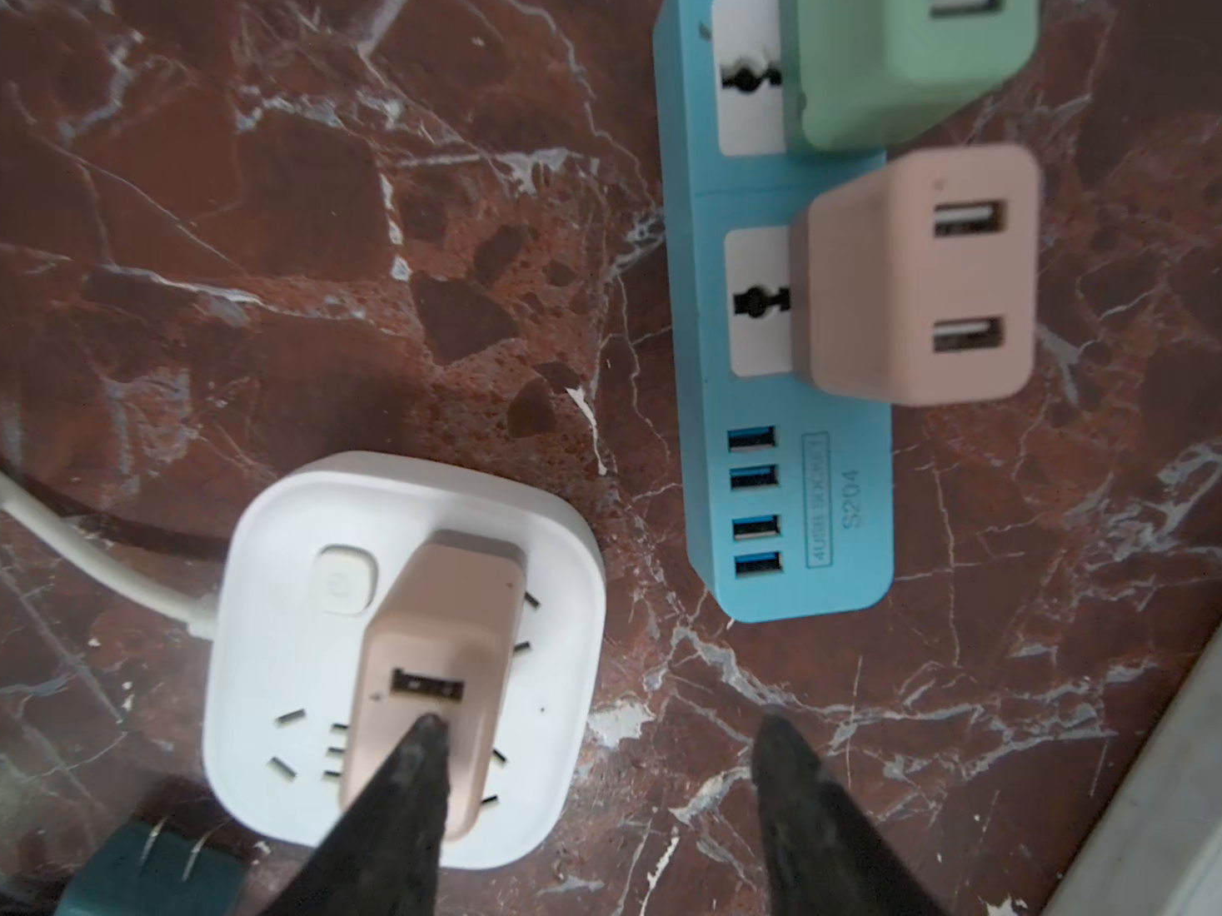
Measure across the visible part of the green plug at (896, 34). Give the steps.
Physical size ≈ 4.9 cm
Endpoints: (782, 34), (1037, 34)
Size in pixels = 1037 - 782 = 255 px
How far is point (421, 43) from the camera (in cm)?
15.7
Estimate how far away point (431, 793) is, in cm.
8.4
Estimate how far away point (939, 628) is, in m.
0.188
